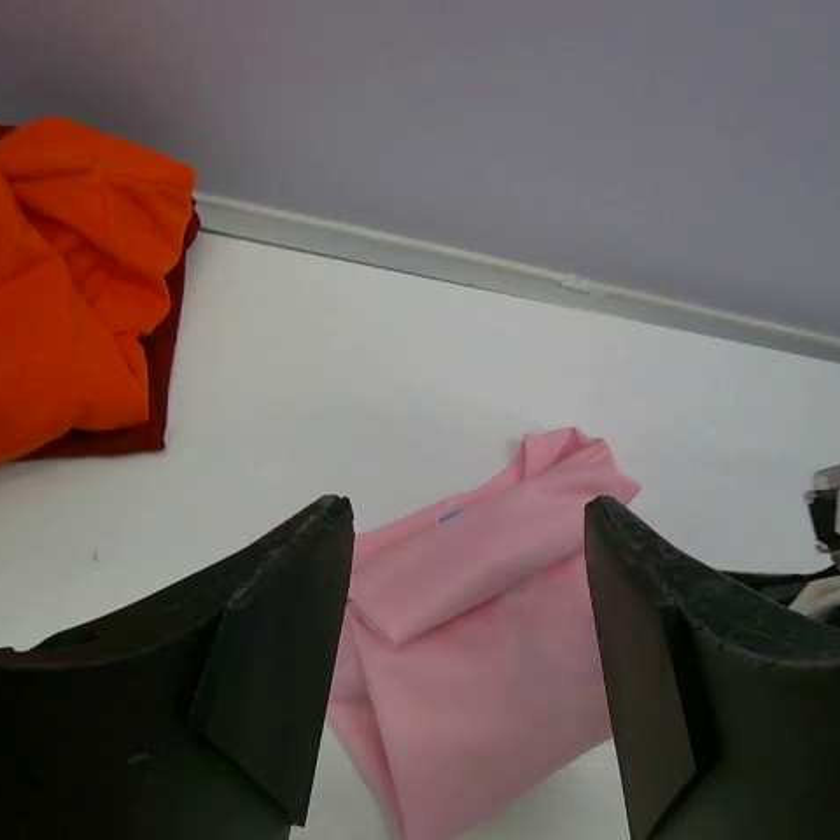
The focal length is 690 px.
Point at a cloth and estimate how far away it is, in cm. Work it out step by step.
Pixel: (469, 683)
Edges: (427, 509), (576, 757)
Span in pixels = sqrt((576 - 427)^2 + (757 - 509)^2) = 289 px
Actual span: about 18.1 cm
Depth = focal length * actual span / span in pixels = 690 * 18.1 / 289 = 43.2 cm
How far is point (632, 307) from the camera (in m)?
0.607
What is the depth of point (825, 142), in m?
0.468
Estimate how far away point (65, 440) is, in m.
0.400
